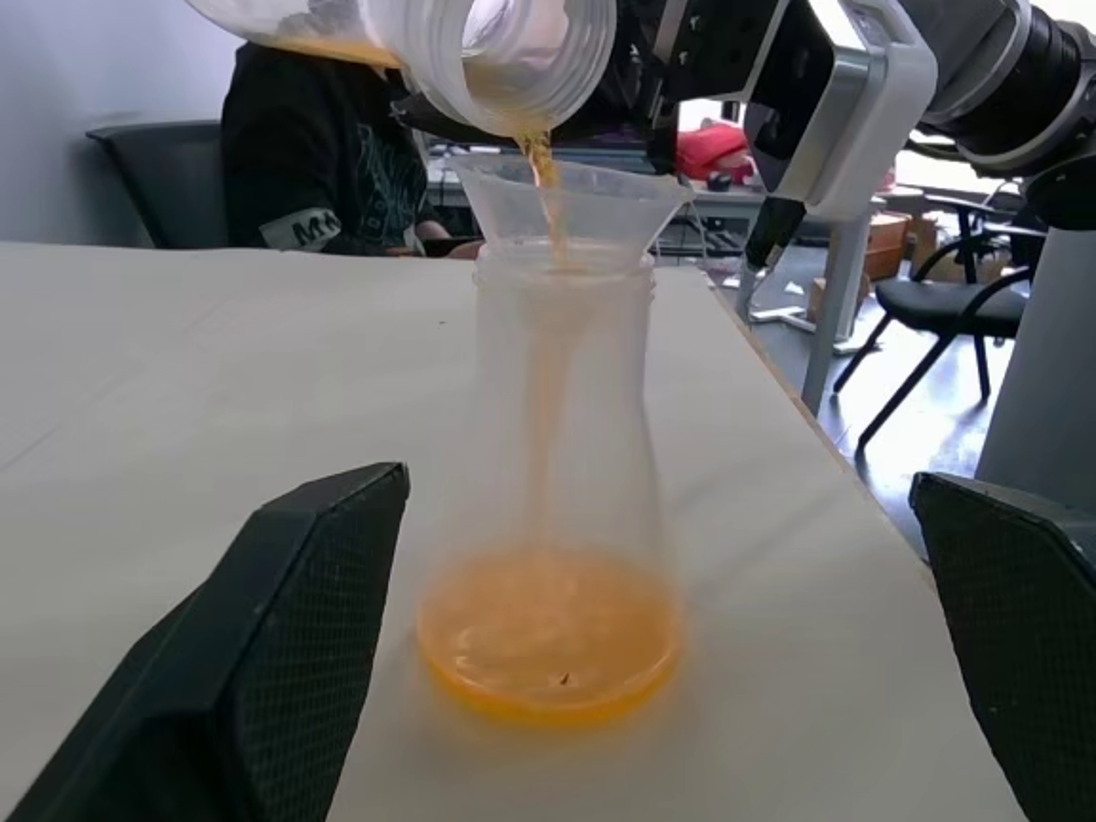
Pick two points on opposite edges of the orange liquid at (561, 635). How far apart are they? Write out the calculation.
Physical span ≈ 8.2 cm
Opposite edges: (419, 635), (678, 635)
Span in the image = 678 - 419 = 259 px
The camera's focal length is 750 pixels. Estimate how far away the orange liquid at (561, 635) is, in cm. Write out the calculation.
Depth = focal length × physical span / span in the image = 750 × 8.2 / 259 = 23.7 cm
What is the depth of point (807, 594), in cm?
27.7
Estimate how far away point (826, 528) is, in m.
0.32
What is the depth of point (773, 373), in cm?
48.5
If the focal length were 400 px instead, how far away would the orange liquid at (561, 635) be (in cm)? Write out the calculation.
Depth = focal length × physical span / span in the image = 400 × 8.2 / 259 = 12.7 cm
